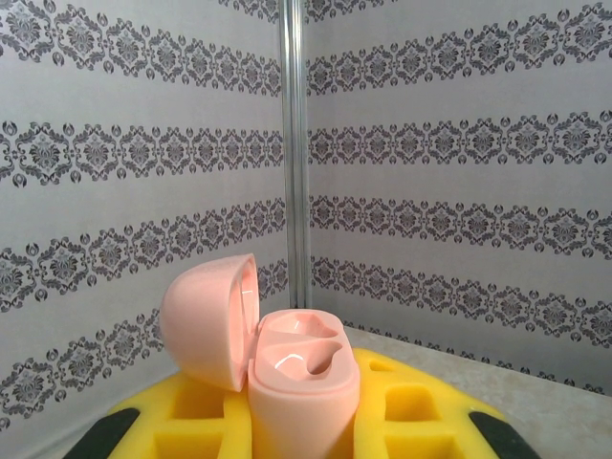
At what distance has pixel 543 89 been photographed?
1.737 feet

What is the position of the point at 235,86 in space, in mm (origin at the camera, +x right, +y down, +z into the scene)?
(-112, -256, 658)

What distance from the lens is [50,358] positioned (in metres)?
0.45

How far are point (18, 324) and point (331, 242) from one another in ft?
1.77

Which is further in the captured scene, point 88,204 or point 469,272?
point 469,272

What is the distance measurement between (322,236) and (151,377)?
417mm

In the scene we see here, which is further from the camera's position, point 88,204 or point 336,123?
point 336,123

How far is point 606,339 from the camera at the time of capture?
54.1 cm

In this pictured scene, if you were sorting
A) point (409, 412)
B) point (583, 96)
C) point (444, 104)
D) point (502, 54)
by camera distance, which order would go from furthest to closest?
point (444, 104), point (502, 54), point (583, 96), point (409, 412)

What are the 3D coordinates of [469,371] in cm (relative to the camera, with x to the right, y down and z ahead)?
(25.4, 20.8, 56.0)

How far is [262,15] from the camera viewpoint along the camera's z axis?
692 millimetres

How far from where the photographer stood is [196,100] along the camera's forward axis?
59.4 centimetres

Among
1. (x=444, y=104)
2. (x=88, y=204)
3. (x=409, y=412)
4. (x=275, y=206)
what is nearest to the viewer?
(x=409, y=412)

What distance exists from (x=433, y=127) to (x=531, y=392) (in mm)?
422

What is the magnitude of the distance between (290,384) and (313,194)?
2.427ft

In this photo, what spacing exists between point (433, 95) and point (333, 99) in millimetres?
192

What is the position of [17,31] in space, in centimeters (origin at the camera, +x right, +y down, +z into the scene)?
(-30.2, -21.6, 39.9)

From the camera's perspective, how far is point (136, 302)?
540mm

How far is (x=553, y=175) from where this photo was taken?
1.779ft

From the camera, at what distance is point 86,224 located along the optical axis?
47.4 cm

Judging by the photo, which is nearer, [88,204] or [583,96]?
[88,204]

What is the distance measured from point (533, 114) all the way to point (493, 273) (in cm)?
25.1

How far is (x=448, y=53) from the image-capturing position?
1.943 ft
